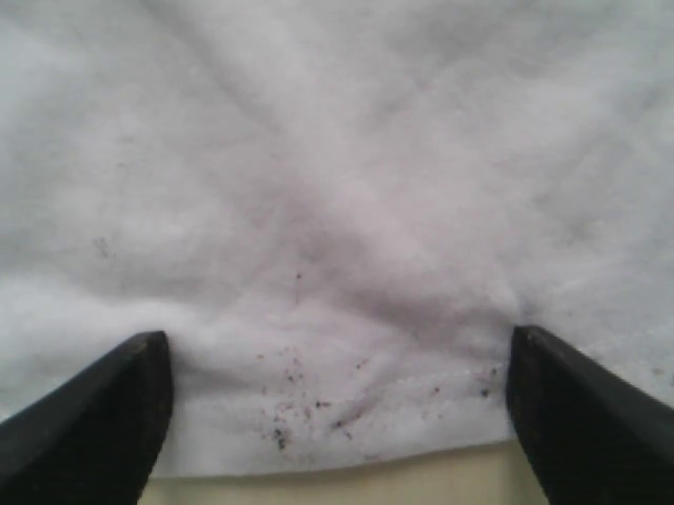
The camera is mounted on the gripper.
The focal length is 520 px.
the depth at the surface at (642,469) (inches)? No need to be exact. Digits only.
3
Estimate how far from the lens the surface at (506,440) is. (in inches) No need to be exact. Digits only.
5
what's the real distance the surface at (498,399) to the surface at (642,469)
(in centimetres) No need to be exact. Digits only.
5
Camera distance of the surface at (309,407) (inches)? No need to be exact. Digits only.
5
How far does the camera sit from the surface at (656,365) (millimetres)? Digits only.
119
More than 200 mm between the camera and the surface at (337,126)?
No
